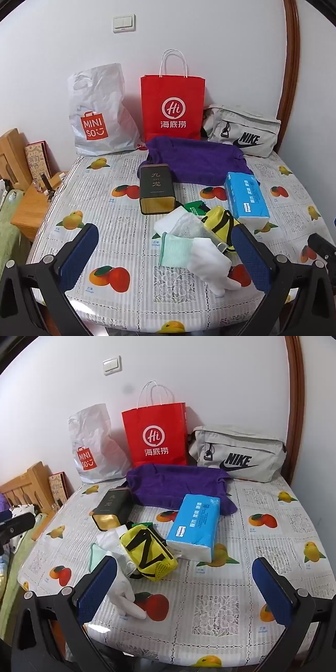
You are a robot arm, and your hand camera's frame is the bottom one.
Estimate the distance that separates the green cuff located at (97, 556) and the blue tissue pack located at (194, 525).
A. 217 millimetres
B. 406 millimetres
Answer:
A. 217 millimetres
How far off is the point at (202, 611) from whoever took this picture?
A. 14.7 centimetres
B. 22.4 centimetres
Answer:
B. 22.4 centimetres
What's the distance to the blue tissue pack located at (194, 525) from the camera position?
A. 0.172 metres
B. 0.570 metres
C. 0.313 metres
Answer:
C. 0.313 metres
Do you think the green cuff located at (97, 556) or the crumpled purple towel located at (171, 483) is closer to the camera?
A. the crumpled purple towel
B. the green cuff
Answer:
B. the green cuff
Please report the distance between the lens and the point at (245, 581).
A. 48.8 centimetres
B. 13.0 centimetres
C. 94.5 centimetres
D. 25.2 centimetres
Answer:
D. 25.2 centimetres
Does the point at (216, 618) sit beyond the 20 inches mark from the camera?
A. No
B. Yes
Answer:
A. No
